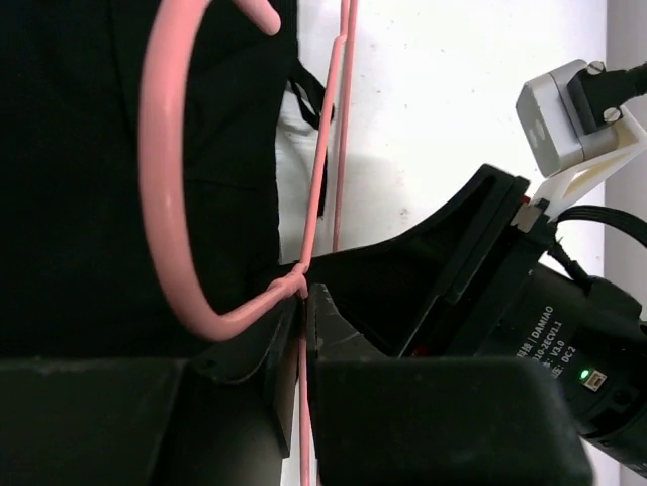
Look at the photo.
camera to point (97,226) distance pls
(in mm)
The camera is 148 millimetres from point (97,226).

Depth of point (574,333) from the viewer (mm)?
Its depth is about 149 millimetres.

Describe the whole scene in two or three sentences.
A pink hanger is seen up close between black gripper jaws, with its curved hook toward the left. Black fabric fills much of the left side, over a white surface. On the right is black robotic hardware with a small silver camera-like device and cables.

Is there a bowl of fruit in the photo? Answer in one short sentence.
No, there is no bowl of fruit in view.

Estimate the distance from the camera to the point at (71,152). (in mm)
Approximately 143 millimetres.

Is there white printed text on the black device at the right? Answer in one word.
Yes

